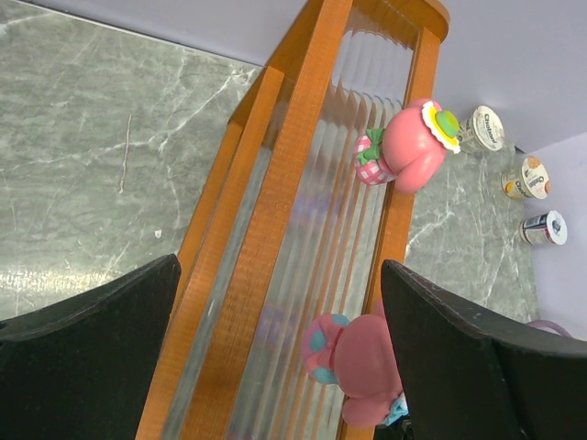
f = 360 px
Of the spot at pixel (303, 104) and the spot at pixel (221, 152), the spot at pixel (303, 104) is higher.
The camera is 18 inches above the floor.
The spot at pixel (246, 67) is 0 inches above the floor.
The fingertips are 13 inches off the floor.
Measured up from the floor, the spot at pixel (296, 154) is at 12 inches.
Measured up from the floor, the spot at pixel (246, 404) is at 11 inches.
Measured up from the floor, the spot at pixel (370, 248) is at 11 inches.
